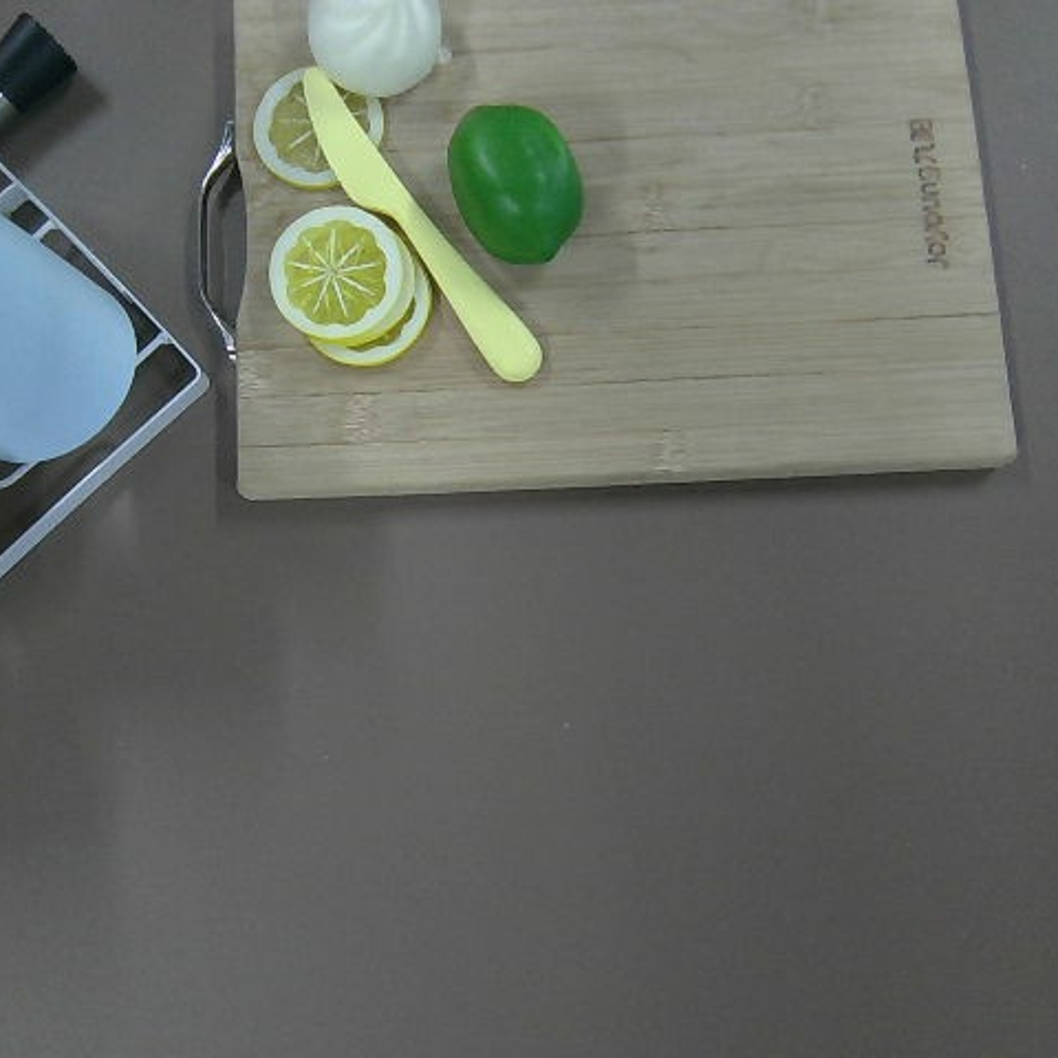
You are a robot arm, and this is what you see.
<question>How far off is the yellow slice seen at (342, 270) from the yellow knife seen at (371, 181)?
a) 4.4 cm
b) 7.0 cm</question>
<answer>a</answer>
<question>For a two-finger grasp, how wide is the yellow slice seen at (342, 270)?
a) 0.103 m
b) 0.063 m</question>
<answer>b</answer>
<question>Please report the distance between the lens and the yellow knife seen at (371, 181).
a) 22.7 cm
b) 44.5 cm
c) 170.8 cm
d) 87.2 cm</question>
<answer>b</answer>
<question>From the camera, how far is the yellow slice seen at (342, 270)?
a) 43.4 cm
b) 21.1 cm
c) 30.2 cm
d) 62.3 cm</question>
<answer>a</answer>
